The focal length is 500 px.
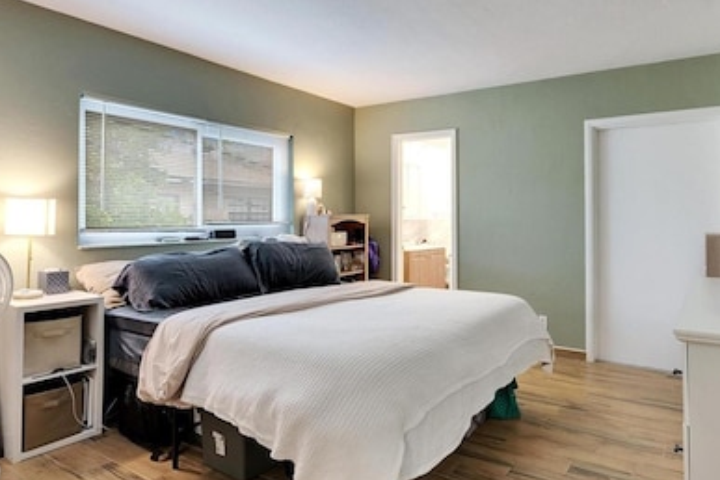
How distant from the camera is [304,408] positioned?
1784 mm

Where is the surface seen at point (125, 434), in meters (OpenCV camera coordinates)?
(-1.30, 1.08, 2.95)

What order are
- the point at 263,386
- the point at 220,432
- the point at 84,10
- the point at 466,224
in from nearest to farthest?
the point at 263,386, the point at 220,432, the point at 84,10, the point at 466,224

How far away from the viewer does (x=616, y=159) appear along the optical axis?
160 inches

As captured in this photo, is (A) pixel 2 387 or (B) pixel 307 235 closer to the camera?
(A) pixel 2 387

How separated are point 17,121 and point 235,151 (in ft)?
5.35

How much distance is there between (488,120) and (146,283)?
129 inches

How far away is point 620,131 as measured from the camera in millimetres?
4031

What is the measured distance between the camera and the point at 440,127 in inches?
195

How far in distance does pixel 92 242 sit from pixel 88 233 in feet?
0.21

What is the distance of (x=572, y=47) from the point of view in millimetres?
3492

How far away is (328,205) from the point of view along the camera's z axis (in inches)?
207

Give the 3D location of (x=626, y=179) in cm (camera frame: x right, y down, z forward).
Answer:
(224, -52, 404)

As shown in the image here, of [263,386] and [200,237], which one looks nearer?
[263,386]

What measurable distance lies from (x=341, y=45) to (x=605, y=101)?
7.37ft

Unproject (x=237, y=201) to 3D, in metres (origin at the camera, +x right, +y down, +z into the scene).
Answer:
(-1.04, -0.34, 4.37)

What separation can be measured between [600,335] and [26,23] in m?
4.67

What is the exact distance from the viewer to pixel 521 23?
3.07 metres

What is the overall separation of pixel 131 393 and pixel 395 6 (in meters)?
2.69

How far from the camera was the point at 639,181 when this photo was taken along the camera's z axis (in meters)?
3.98

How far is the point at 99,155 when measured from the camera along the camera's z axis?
3380 millimetres

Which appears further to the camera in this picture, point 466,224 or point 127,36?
point 466,224

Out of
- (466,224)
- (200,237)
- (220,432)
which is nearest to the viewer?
(220,432)
